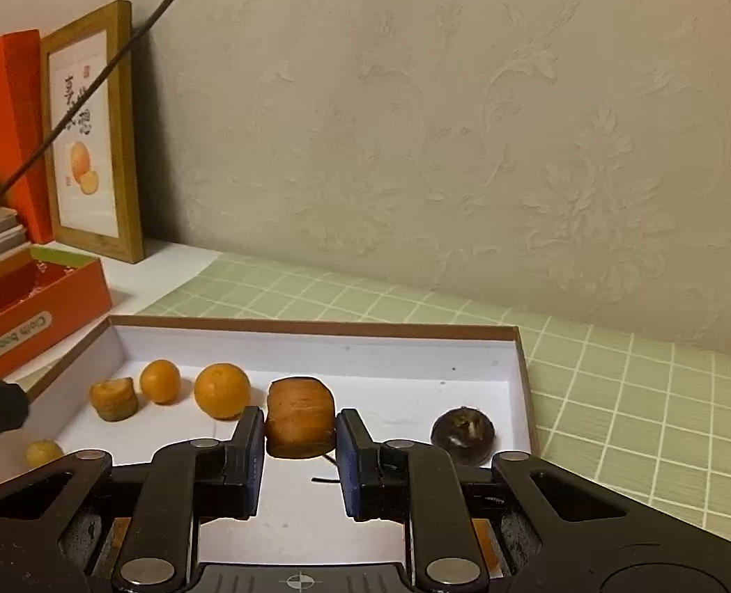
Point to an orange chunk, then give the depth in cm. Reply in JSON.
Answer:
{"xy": [114, 399], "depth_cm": 33.3}

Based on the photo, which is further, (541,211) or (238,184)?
(238,184)

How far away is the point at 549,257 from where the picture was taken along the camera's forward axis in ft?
1.44

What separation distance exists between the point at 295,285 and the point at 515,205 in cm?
22.3

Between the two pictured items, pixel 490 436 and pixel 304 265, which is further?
pixel 304 265

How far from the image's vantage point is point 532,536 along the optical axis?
0.07m

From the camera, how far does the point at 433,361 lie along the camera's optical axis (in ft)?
1.19

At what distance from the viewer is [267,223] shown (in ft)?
1.95

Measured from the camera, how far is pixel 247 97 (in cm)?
52.8

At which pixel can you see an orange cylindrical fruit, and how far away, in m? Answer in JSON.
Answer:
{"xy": [299, 417], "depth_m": 0.135}

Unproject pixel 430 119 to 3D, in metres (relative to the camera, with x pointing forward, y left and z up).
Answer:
(0.441, -0.060, 0.156)

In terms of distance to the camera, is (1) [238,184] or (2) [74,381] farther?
(1) [238,184]

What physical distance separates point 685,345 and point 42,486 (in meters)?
0.44

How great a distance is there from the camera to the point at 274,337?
14.80 inches

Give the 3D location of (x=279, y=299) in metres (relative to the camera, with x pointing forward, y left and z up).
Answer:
(0.489, 0.081, -0.003)

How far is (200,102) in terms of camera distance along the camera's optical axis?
0.56 m

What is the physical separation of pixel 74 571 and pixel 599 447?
0.31 meters

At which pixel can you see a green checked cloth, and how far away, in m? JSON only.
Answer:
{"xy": [685, 413], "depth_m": 0.308}

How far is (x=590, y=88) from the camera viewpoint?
359mm

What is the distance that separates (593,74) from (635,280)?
17.3cm

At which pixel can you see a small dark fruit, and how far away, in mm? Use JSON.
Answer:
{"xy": [462, 435], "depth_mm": 288}
